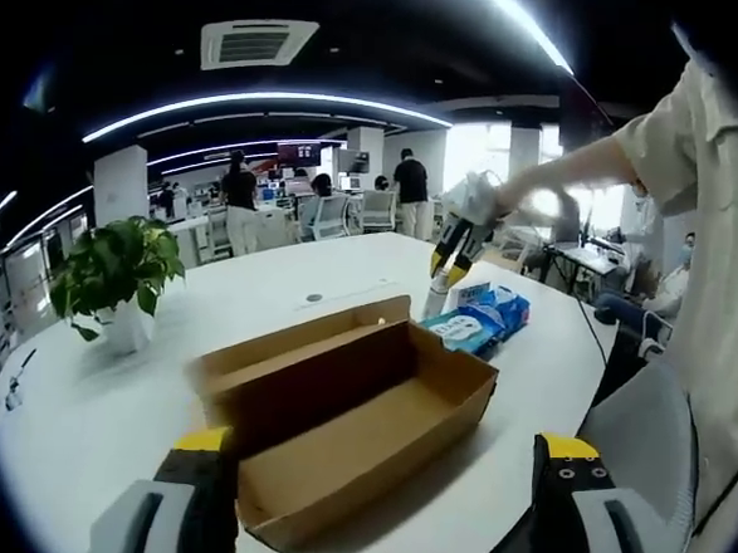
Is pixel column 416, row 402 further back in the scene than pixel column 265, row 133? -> no
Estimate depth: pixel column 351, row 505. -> 0.5 feet
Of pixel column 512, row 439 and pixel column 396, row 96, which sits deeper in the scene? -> pixel column 396, row 96
